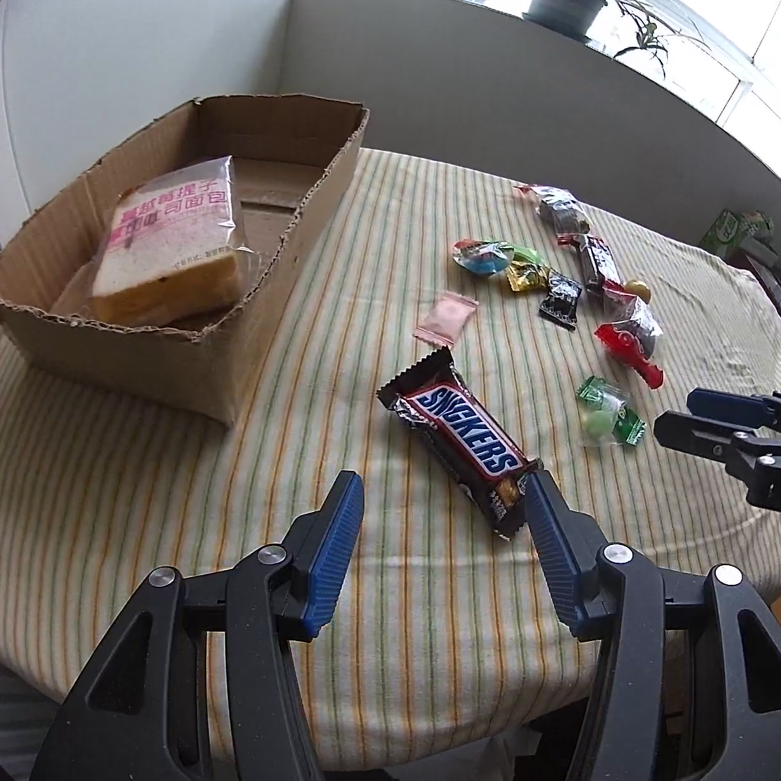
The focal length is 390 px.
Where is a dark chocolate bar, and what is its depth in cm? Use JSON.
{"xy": [428, 396], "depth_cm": 17.5}
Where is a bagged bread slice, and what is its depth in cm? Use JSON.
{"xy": [175, 254], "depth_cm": 14.7}
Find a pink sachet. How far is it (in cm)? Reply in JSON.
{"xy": [450, 313], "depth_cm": 22.4}
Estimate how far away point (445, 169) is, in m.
0.342
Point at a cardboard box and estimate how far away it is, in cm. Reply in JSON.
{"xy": [295, 148], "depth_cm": 27.5}
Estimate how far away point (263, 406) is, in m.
0.163
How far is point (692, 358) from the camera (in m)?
0.284
